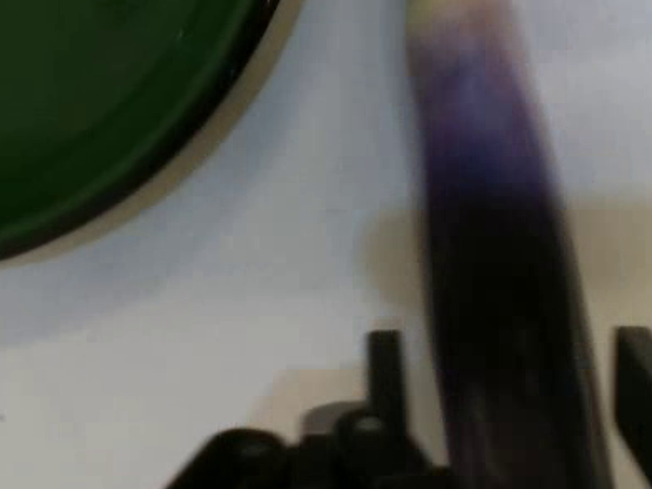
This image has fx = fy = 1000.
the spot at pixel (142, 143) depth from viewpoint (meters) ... 0.226
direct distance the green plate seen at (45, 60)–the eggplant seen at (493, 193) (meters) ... 0.119
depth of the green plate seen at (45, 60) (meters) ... 0.258
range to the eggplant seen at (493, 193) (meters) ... 0.230
